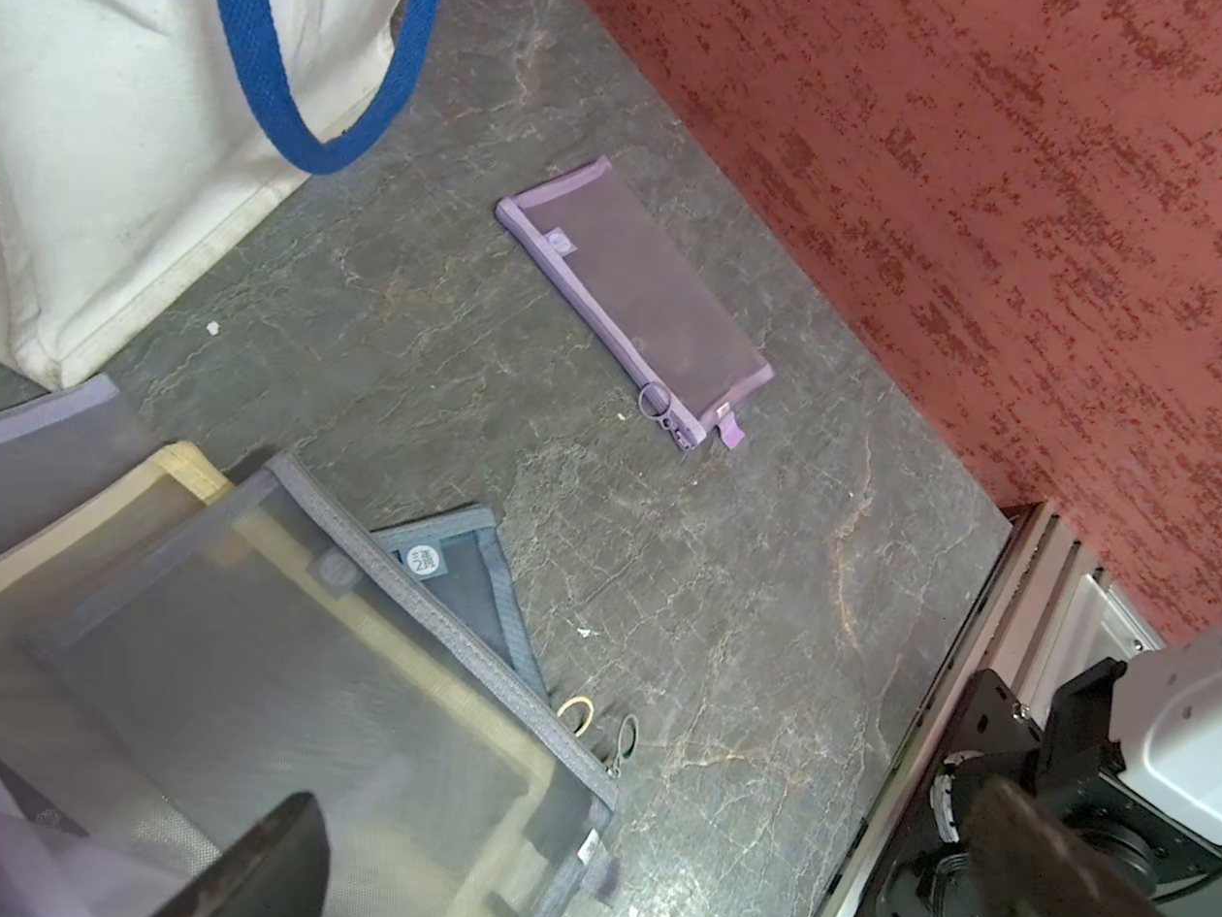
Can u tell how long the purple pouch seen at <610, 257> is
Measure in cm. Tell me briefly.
Approximately 23.0 centimetres.

